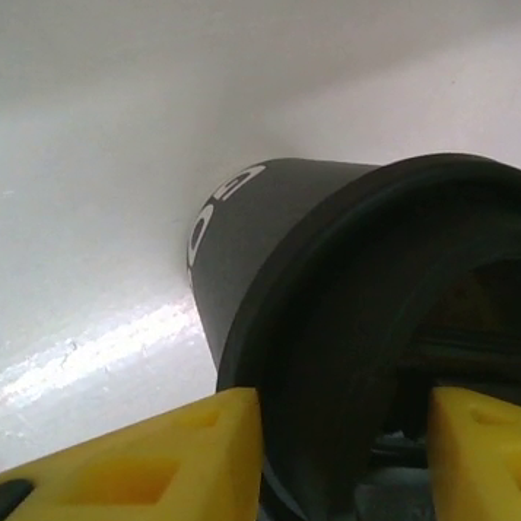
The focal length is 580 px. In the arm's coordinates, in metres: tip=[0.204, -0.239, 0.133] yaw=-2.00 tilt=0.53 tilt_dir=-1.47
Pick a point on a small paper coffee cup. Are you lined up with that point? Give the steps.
Small paper coffee cup: pixel (250, 237)
Going straight down, the gripper lands at: (344, 417)
Gap right in the picture ~ 0.002 m
Gap up in the picture ~ 0.018 m
Picture right, in the arm's axes = (cos(yaw), sin(yaw)) = (cos(-2.00), sin(-2.00)) = (-0.416, -0.909)
Picture up, in the arm's axes = (-sin(yaw), cos(yaw)) = (0.909, -0.416)
Move = gap right * picture right + gap up * picture up = 0.002 * (-0.416, -0.909) + 0.018 * (0.909, -0.416) = (0.016, -0.009) m
Goal = tip + move = (0.204, -0.239) + (0.016, -0.009) = (0.220, -0.248) m
Length of the move = sqrt(0.016**2 + (-0.009)**2) = 0.018 m
Lined up (within 0.02 m)? 0.018 < 0.02, so yes
